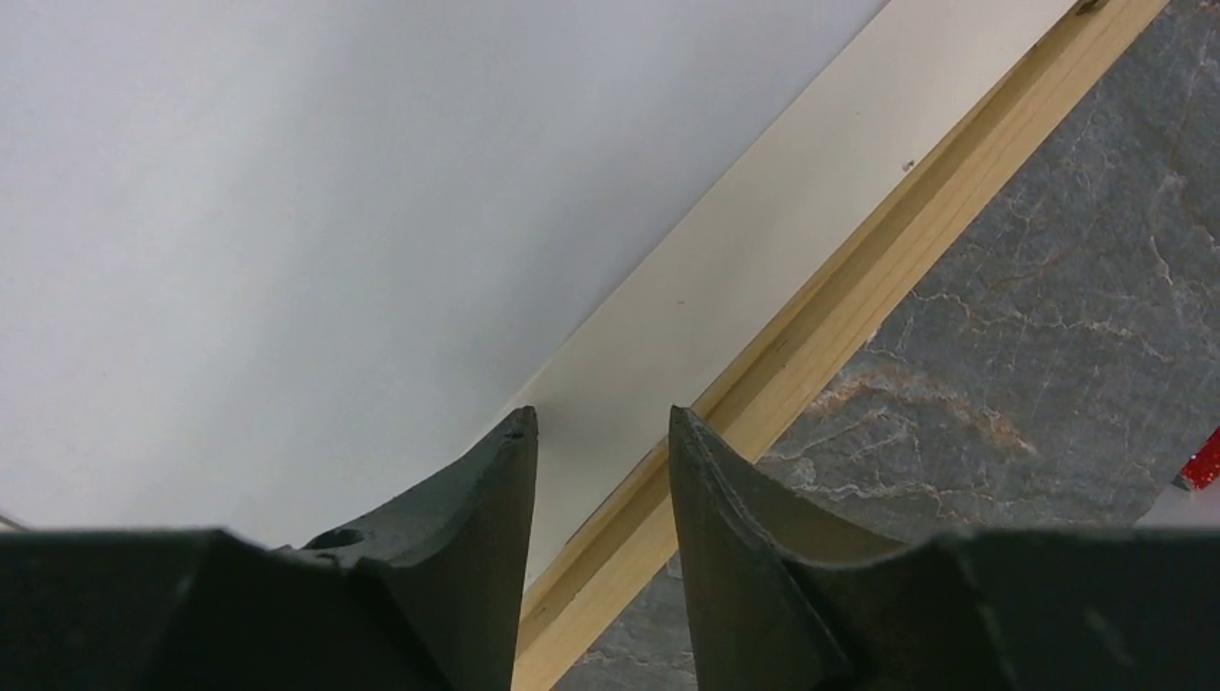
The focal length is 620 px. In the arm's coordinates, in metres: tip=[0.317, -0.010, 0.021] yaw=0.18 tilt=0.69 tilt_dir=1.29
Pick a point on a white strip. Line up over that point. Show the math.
White strip: pixel (925, 61)
Where the gripper would land: (583, 399)
Error right in the picture: about 0.095 m
Error up in the picture: about 0.086 m
Picture right, in the arm's axes = (cos(yaw), sin(yaw)) = (cos(0.18), sin(0.18)) = (0.984, 0.179)
Picture up, in the arm's axes = (-sin(yaw), cos(yaw)) = (-0.179, 0.984)
Move = error right * picture right + error up * picture up = 0.095 * (0.984, 0.179) + 0.086 * (-0.179, 0.984) = (0.078, 0.102) m
Target = tip + move = (0.317, -0.010) + (0.078, 0.102) = (0.395, 0.092) m
Distance to move = sqrt(0.078^2 + 0.102^2) = 0.128 m
Already lined up (within 0.02 m)? 0.128 >= 0.02, so no
